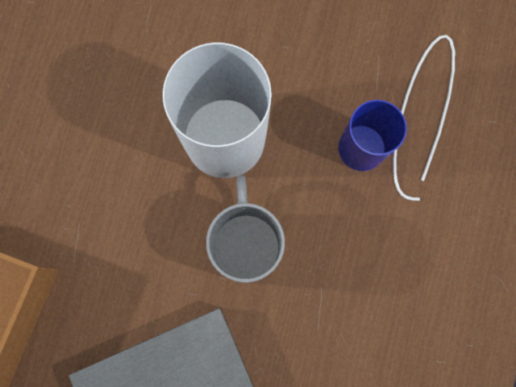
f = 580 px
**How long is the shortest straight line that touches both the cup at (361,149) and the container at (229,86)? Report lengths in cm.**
8.4

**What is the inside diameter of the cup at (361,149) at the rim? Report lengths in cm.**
5.6

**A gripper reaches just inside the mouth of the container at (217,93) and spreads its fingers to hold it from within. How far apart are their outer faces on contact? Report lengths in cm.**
9.6

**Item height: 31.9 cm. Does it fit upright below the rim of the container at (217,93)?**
No

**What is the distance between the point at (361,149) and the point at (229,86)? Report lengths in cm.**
16.5

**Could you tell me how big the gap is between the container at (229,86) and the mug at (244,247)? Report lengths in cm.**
0.8

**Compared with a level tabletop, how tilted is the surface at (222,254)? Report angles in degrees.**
0

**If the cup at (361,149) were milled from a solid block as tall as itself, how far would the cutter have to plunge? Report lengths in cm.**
9.0

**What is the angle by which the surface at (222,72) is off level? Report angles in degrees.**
89

